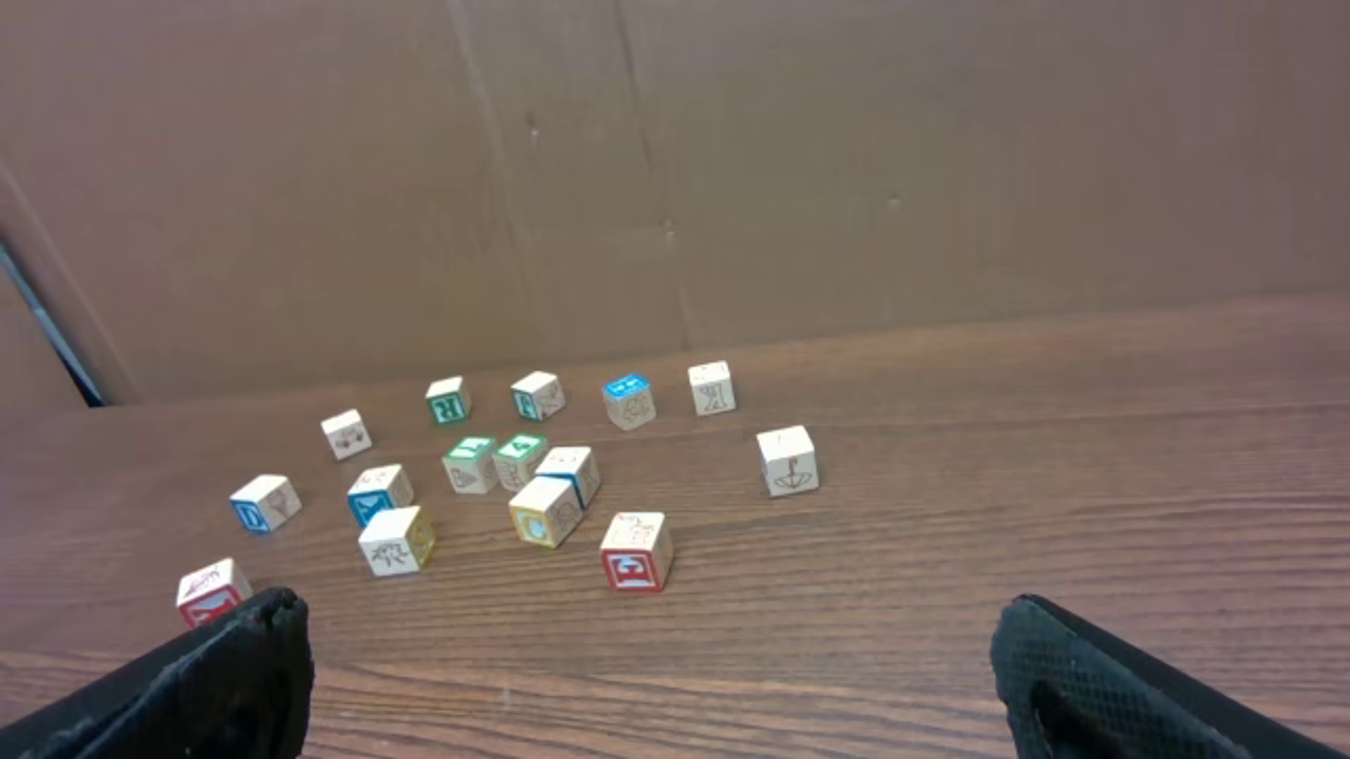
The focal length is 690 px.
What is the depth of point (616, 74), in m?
0.56
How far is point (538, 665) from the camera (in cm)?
33.9
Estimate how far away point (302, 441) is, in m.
0.65
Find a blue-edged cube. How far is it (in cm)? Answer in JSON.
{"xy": [382, 492], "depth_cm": 47.4}
